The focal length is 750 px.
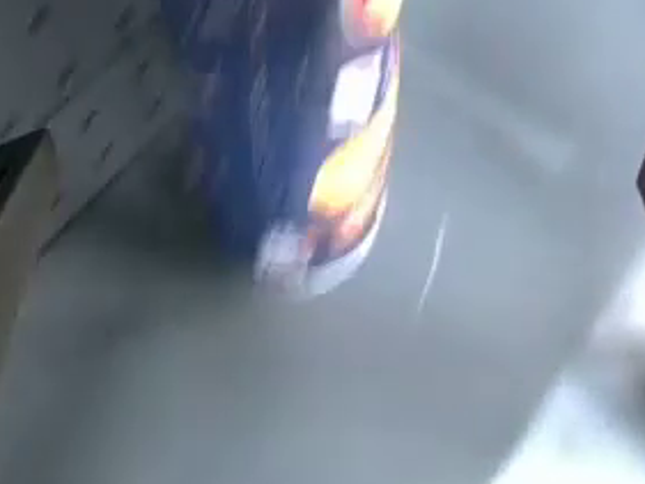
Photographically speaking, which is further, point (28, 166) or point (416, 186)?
point (416, 186)

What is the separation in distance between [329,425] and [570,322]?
0.087 m

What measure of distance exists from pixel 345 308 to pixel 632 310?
0.314 ft

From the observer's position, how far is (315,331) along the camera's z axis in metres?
0.251

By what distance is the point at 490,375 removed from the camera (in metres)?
0.249

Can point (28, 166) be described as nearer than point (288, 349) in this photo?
Yes

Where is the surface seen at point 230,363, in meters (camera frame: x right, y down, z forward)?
(-0.029, 0.039, 0.245)

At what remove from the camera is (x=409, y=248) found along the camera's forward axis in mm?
264

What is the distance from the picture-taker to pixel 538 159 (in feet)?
0.920

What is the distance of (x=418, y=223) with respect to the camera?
26.8 cm

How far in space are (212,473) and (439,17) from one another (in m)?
0.192

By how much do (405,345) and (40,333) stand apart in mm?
118

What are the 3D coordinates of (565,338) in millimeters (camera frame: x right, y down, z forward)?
(80, 31, 255)

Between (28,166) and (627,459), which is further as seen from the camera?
(627,459)

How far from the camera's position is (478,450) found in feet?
0.787

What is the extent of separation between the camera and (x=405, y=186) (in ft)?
0.894

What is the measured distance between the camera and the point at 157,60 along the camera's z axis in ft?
0.837

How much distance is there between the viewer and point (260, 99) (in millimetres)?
156

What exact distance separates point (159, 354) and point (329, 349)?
5.4cm

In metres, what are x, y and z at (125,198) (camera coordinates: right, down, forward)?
(-0.069, -0.015, 0.264)

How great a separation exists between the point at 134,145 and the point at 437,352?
0.126m
